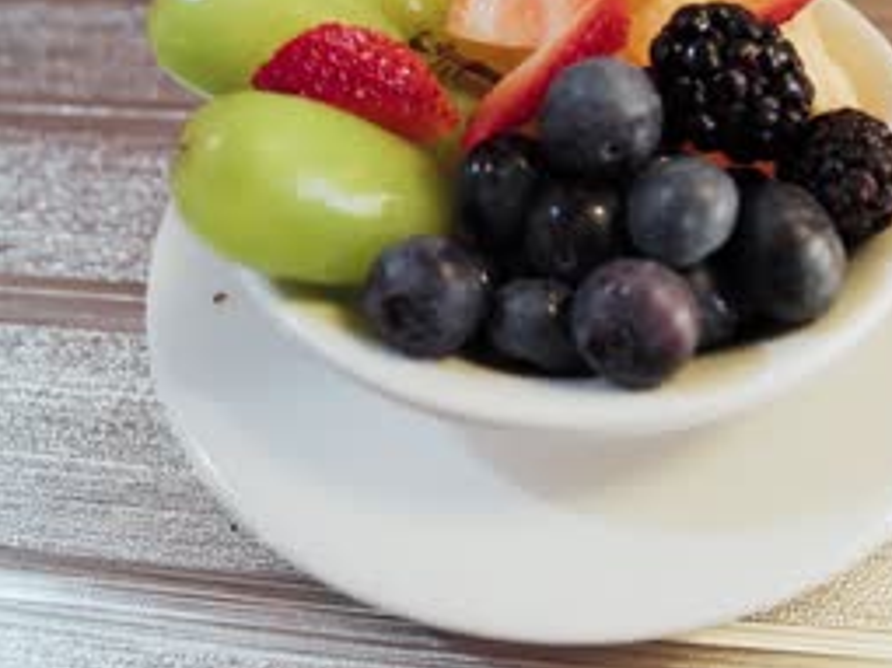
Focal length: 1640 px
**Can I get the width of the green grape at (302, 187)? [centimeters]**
approximately 2.6 centimetres

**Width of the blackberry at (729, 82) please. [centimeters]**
approximately 2.4 centimetres

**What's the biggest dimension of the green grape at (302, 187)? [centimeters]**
approximately 4.1 centimetres

